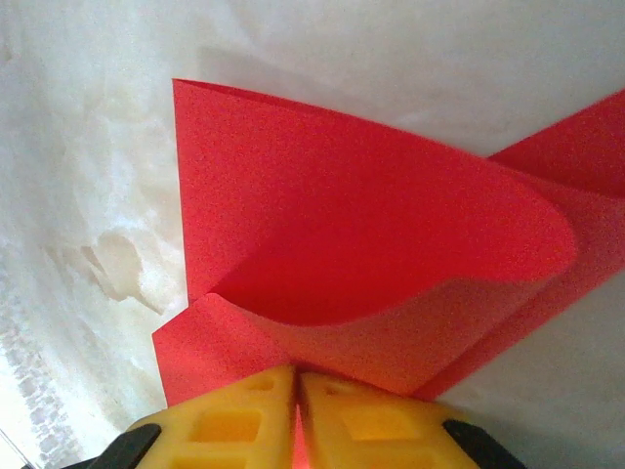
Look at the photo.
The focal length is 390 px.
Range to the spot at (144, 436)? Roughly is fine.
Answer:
0.06 m.
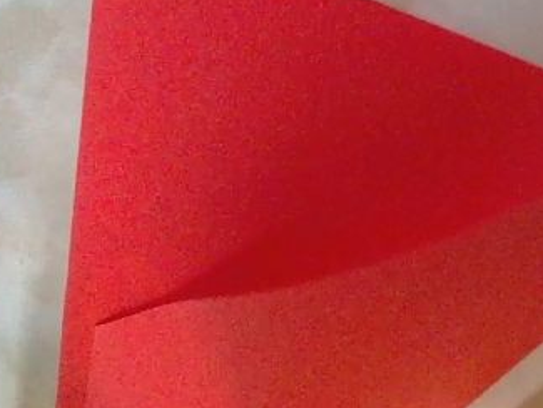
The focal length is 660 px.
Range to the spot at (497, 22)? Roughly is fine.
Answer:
0.07 m.
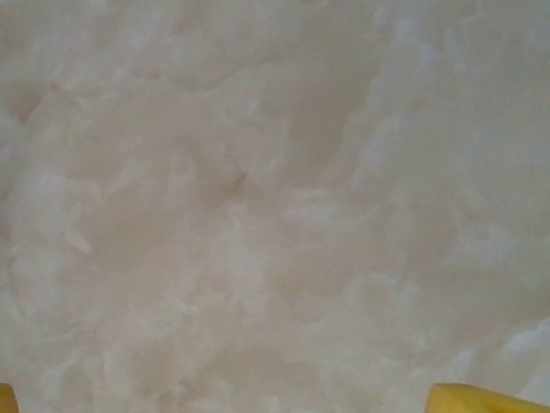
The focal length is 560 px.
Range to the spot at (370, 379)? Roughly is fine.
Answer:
0.19 m.
